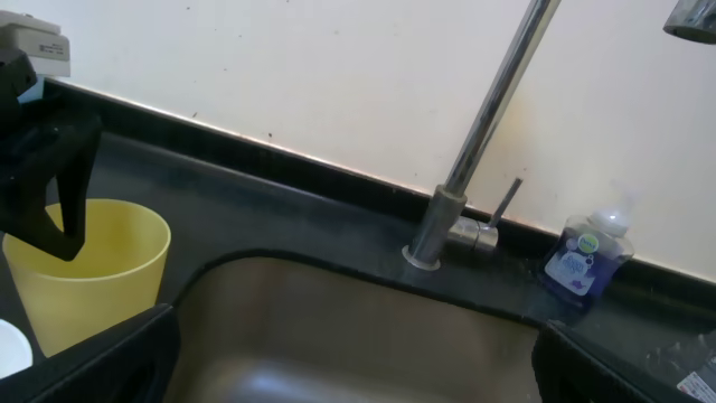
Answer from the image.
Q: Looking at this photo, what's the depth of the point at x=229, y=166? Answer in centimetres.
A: 47.2 cm
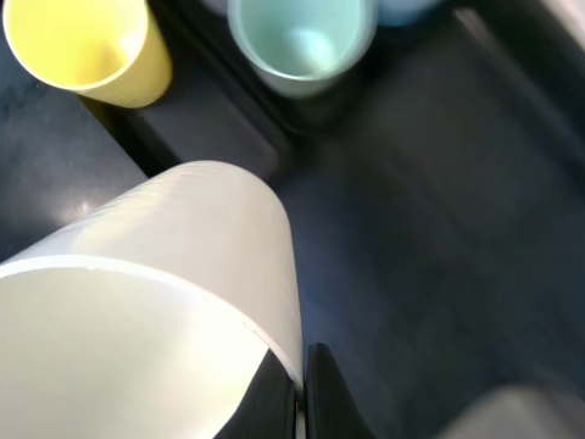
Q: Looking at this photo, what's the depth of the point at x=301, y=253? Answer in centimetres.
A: 30.6 cm
